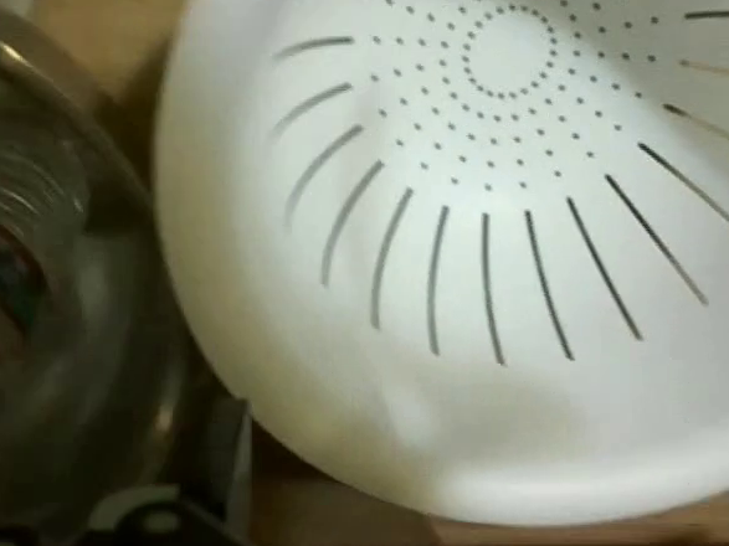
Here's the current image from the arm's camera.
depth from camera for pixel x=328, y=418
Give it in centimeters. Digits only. 30.6
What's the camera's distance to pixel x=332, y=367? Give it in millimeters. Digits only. 319
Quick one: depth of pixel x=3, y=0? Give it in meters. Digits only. 0.368
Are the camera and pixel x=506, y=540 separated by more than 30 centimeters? Yes.
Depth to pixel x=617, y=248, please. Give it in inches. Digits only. 15.6
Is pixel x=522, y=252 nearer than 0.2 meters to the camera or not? No.
